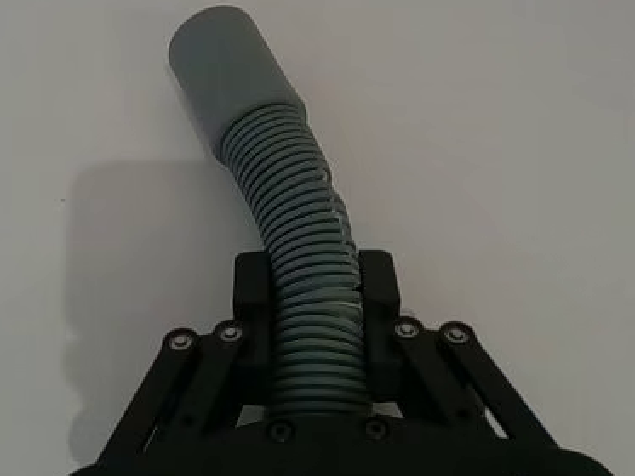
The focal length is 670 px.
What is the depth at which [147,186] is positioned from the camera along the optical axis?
168 millimetres

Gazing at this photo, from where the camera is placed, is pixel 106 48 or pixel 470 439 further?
pixel 106 48

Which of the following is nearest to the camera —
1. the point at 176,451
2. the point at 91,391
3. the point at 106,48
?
the point at 176,451

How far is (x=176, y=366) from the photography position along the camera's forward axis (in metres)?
0.14

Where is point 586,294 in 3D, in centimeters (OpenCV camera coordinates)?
(6.4, 1.3, 16.2)

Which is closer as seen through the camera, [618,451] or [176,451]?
[176,451]

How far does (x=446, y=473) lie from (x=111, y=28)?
14.8cm

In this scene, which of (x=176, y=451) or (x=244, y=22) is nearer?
(x=176, y=451)

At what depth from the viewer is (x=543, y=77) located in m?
0.19

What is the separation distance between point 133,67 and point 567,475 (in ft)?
0.47

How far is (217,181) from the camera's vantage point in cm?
16.9

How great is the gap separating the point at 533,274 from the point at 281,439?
0.257 feet

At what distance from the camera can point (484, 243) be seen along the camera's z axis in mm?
167

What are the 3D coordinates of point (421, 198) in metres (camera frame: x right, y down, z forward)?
(0.026, -0.010, 0.171)

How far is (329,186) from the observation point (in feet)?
0.54

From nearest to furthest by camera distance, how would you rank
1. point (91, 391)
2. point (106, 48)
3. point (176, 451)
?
point (176, 451) → point (91, 391) → point (106, 48)

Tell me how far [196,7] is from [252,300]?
3.71 inches

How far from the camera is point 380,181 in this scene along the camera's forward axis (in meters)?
0.17

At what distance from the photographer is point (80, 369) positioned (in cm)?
14.8

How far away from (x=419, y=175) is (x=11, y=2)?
0.426 ft

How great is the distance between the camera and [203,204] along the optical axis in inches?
6.54

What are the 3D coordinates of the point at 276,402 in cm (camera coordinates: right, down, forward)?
(-0.9, 3.6, 14.8)

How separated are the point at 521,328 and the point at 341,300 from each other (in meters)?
0.04
